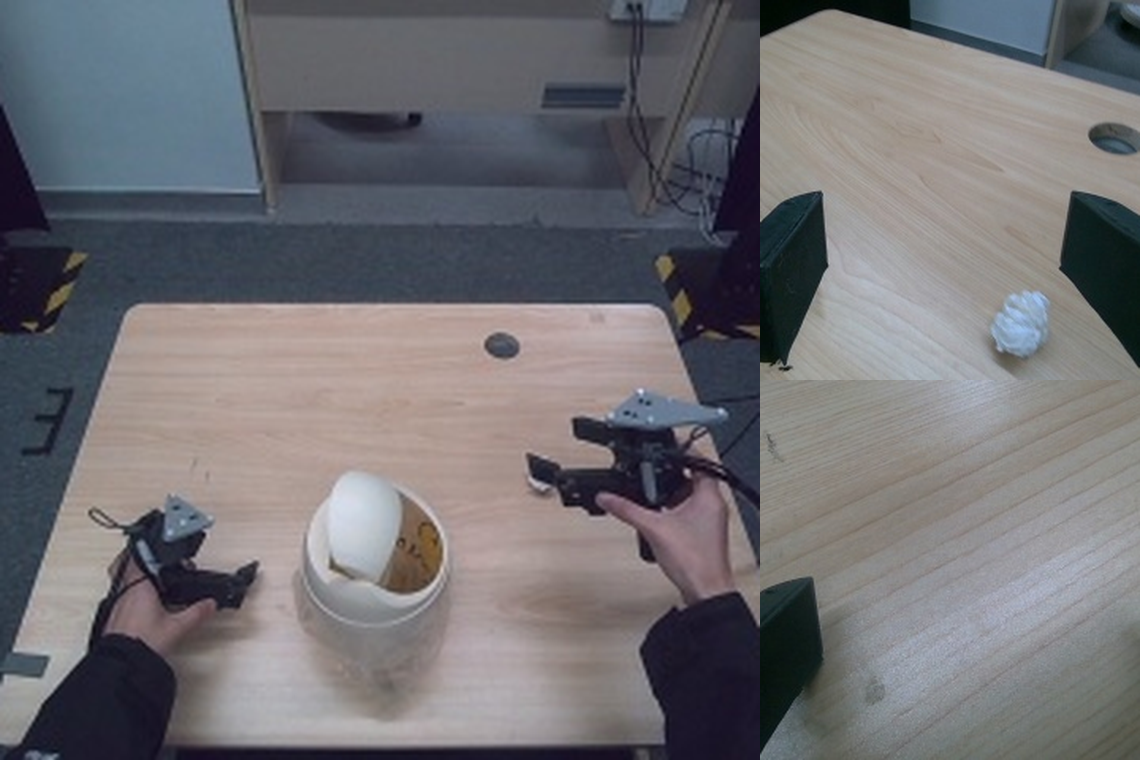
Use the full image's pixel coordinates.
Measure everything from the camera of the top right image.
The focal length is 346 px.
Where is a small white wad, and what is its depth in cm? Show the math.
Position in the image: (1020, 324)
Edge pixels: (1019, 293), (1019, 357)
Apparent span = 357 - 293 = 64 px
Physical span ≈ 3.8 cm
Depth = focal length * physical span / apparent span = 346 * 3.8 / 64 = 20.5 cm
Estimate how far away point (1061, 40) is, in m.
1.448
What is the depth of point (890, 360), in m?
0.213
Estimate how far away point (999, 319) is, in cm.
20.7
